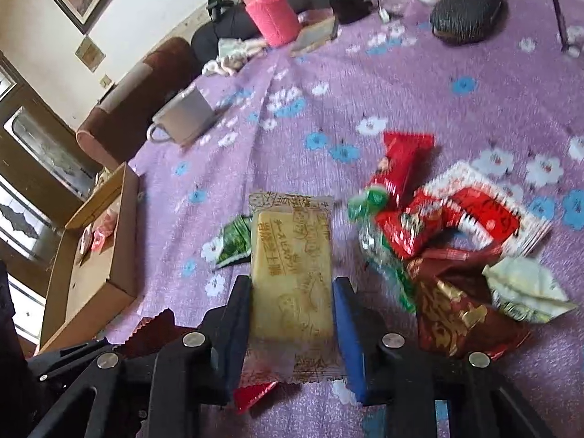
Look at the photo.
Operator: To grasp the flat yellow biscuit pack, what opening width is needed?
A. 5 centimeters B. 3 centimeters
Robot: B
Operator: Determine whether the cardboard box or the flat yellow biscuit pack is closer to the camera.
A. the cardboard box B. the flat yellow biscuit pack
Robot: B
